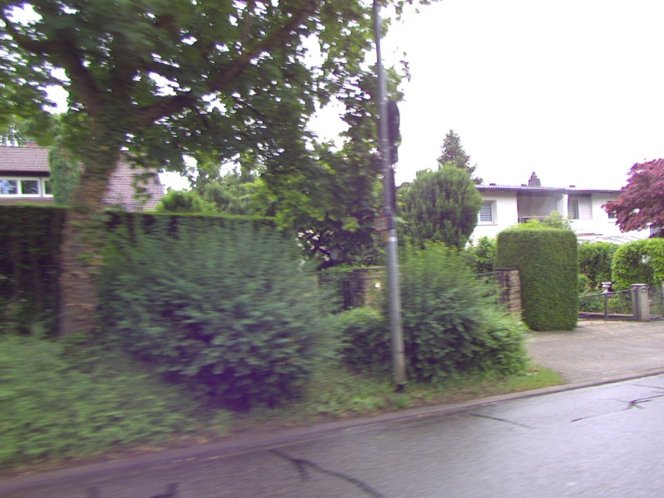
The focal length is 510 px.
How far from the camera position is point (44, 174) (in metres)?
22.8

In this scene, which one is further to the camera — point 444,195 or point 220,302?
point 444,195

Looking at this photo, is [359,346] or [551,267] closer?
[359,346]

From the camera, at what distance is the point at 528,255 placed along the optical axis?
13296mm

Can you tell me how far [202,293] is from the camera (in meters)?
5.32

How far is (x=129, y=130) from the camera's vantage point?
606 centimetres

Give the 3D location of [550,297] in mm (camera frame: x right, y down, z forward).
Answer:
(5703, 1217, 13432)

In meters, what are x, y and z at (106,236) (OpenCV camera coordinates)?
(-2.49, -0.14, 5.58)

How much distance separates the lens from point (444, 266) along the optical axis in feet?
25.5

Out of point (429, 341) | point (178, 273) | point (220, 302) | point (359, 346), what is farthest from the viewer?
point (359, 346)

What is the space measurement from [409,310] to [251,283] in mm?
2576

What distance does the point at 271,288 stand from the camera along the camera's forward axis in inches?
220

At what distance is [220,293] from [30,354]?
201cm

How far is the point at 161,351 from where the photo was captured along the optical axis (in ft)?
17.4

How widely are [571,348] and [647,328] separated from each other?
4.62 m

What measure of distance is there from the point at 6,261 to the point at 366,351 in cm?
632

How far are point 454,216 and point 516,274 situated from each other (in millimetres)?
3417

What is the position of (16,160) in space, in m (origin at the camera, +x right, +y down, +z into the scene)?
(-15.27, -4.09, 24.42)

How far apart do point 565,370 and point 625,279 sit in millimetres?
12156

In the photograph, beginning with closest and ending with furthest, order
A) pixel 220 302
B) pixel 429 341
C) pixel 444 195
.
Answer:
pixel 220 302
pixel 429 341
pixel 444 195

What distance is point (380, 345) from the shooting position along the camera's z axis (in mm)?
8385

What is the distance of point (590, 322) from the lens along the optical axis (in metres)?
14.5

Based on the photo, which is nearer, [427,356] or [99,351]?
[99,351]
